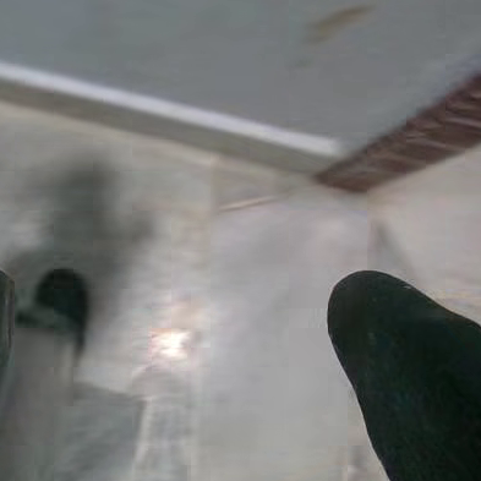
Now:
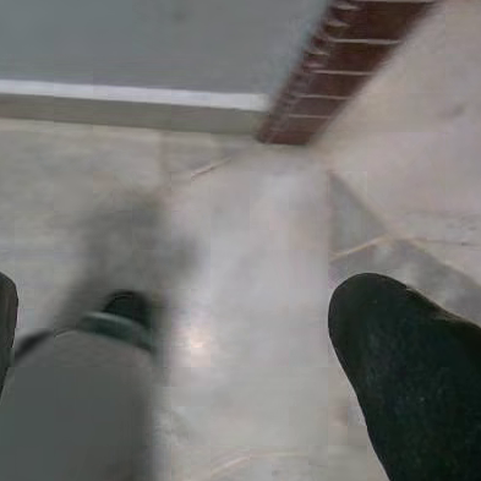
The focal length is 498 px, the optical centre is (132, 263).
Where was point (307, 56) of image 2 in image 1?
[410, 124]
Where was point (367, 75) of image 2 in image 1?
[460, 150]
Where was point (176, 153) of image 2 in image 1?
[232, 179]
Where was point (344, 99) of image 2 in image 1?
[424, 165]
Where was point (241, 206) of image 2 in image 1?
[287, 242]
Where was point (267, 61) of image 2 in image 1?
[359, 116]
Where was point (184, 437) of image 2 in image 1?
[198, 461]
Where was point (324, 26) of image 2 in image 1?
[445, 104]
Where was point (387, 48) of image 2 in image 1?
out of view
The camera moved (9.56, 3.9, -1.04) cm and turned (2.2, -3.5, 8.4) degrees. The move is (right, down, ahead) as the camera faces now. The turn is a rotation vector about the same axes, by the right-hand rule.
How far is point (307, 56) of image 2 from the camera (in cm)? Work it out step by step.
Same point in image 1: (410, 124)
Lens distortion: small
Corrected for the turn = (410, 124) rotated by (-2.2, 3.5, -8.4) degrees = (425, 98)
Parallax in x = 425 - 307 = 118 px
Pixels from centre = 425 - 132 = 293 px
Depth = (focal length * move right - pixels from centre * move ahead) / parallax = (498 * 9.56 - 293 * (-1.04)) / 118 = (4760.88 - (-304.72)) / 118 = 5065.6 / 118 = 42.9 cm
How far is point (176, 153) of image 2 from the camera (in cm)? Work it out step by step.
Same point in image 1: (232, 179)
Lens distortion: small
Corrected for the turn = (232, 179) rotated by (-2.2, 3.5, -8.4) degrees = (251, 181)
Parallax in x = 251 - 176 = 75 px
Pixels from centre = 251 - 132 = 119 px
Depth = (focal length * move right - pixels from centre * move ahead) / parallax = (498 * 9.56 - 119 * (-1.04)) / 75 = (4760.88 - (-123.76)) / 75 = 4884.64 / 75 = 65.1 cm
